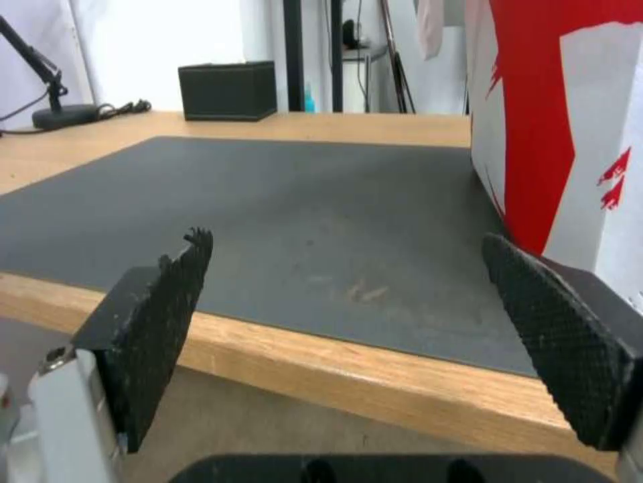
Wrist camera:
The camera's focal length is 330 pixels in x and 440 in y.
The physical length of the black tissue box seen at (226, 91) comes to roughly 22.9 cm.
